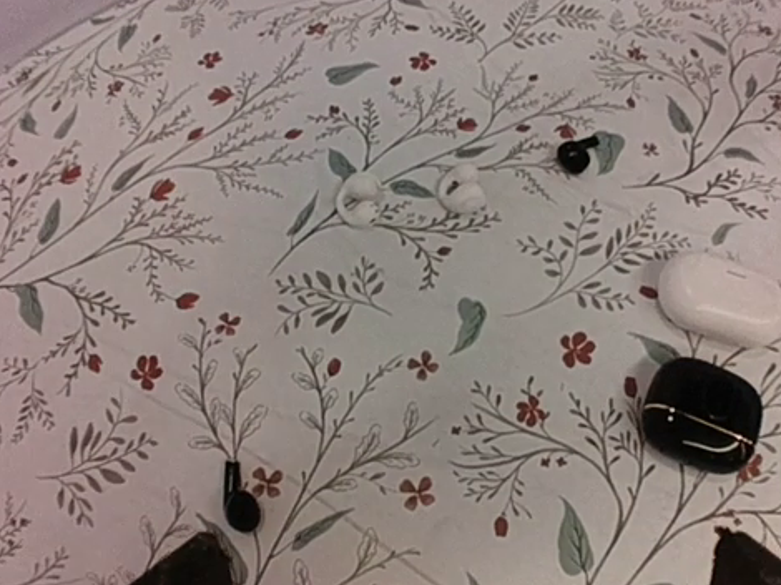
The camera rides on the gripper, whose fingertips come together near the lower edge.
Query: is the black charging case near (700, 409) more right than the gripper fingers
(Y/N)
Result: Y
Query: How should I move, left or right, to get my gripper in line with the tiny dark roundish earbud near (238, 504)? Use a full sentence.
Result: Relative to the end effector, the tiny dark roundish earbud near (238, 504) falls on the left.
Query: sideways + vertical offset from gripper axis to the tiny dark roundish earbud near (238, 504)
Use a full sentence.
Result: In the end effector's frame, pointing the fingers straight at the tiny dark roundish earbud near (238, 504) calls for a shift of 9.3 cm to the left and 7.9 cm down.
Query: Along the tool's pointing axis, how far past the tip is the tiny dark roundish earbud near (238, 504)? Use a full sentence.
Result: In the pointing direction, the distance still to close between the jaws and the tiny dark roundish earbud near (238, 504) is 8.2 cm.
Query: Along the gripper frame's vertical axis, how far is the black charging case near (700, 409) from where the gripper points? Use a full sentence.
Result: The up/down move of the end effector in its own frame that lines it up with the black charging case near (700, 409) is 5.0 cm down.
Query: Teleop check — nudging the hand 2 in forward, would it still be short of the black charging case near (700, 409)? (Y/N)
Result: Y
